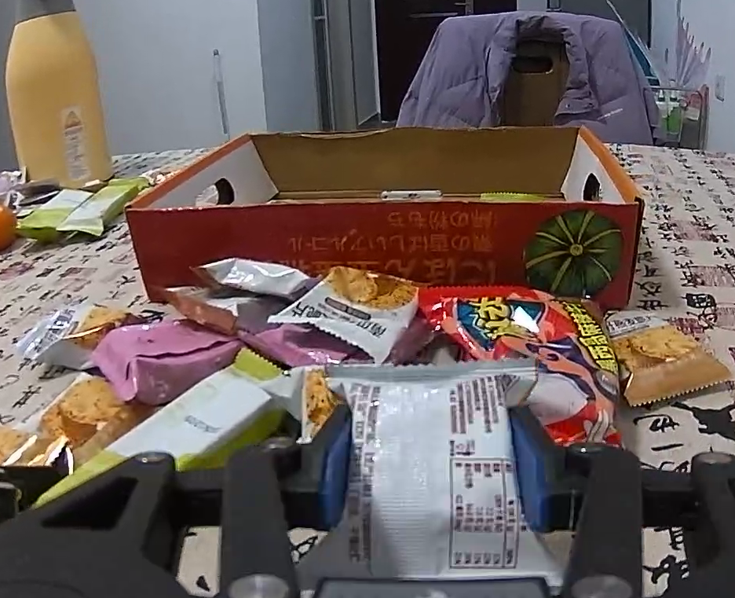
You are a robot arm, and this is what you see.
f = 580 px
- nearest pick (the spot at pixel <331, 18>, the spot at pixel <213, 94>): The spot at pixel <213, 94>
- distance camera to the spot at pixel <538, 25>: 45.4 inches
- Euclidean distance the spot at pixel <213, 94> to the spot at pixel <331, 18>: 53.5 inches
